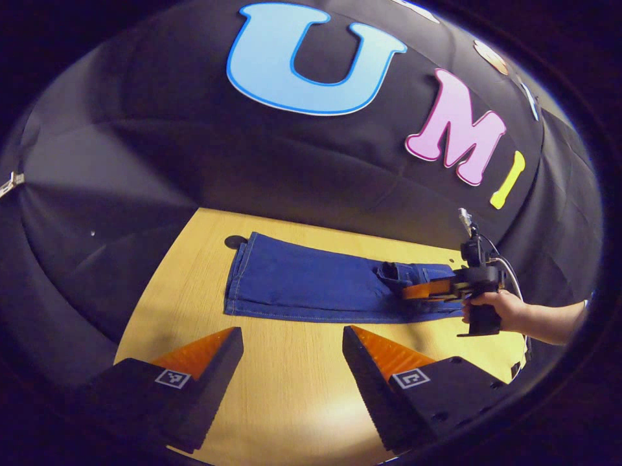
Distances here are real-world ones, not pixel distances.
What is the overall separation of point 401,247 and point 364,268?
0.736 ft

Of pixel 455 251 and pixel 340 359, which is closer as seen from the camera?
pixel 340 359

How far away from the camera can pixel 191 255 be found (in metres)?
0.366

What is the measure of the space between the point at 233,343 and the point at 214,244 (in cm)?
34.7

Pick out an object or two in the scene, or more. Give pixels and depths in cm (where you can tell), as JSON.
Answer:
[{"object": "wooden table", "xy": [293, 402]}, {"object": "jeans", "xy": [305, 282], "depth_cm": 40.3}]

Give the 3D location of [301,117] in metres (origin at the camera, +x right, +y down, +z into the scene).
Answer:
(-0.012, -0.239, 0.323)

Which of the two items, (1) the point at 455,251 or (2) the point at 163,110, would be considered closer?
(2) the point at 163,110

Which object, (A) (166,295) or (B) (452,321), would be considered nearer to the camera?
(A) (166,295)

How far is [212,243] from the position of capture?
0.414m

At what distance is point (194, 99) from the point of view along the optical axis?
0.820 feet

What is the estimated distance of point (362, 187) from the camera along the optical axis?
475 millimetres

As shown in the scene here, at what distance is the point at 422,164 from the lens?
433 millimetres

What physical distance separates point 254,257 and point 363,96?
0.429 metres

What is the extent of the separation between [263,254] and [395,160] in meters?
0.382

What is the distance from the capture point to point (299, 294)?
0.371 metres

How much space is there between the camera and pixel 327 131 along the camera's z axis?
0.354 meters

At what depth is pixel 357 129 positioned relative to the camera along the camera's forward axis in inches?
13.97

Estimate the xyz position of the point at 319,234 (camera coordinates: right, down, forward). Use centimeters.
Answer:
(2.2, 0.5, 56.0)
